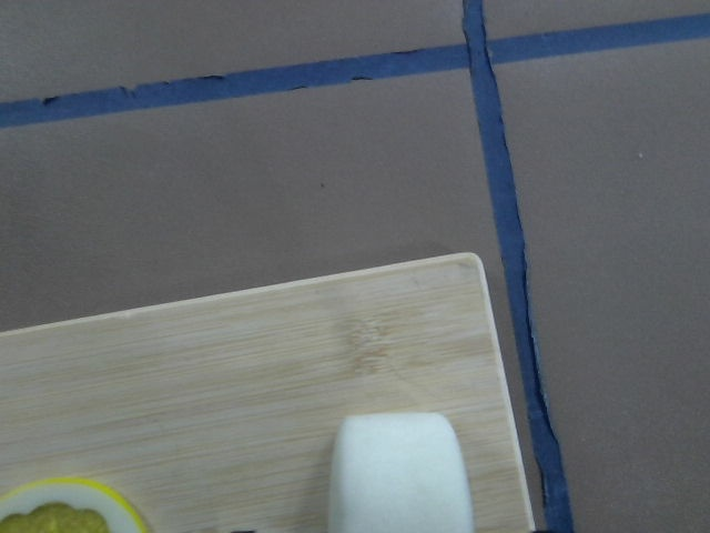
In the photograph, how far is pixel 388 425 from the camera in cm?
14.7

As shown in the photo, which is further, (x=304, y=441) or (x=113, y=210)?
(x=113, y=210)

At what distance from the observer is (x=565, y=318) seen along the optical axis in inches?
7.35

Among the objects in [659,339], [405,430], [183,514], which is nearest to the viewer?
[405,430]

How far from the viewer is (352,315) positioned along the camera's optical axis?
17.4 centimetres

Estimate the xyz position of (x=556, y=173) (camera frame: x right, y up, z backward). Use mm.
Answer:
(75, 36, -193)

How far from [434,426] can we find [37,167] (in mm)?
169

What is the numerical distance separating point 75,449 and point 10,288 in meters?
0.064

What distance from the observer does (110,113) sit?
19.4cm

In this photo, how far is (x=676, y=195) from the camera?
0.633 feet

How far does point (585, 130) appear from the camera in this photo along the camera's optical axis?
0.641ft

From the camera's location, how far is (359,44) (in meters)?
0.198

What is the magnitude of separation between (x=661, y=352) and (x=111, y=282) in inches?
7.88

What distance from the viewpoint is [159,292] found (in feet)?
0.609

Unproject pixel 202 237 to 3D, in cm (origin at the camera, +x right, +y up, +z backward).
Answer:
(-5.6, 1.2, -18.9)

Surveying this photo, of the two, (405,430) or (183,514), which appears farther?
(183,514)

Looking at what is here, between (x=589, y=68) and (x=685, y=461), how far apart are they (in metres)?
0.149

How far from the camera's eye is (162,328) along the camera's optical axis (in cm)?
17.3

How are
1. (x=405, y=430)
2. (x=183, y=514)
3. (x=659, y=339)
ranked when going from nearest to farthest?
1. (x=405, y=430)
2. (x=183, y=514)
3. (x=659, y=339)

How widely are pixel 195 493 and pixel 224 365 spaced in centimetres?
4.2

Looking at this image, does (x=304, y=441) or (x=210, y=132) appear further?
(x=210, y=132)

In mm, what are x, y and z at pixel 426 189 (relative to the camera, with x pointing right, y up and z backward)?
(26, 30, -192)

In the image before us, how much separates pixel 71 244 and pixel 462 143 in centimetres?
14.9
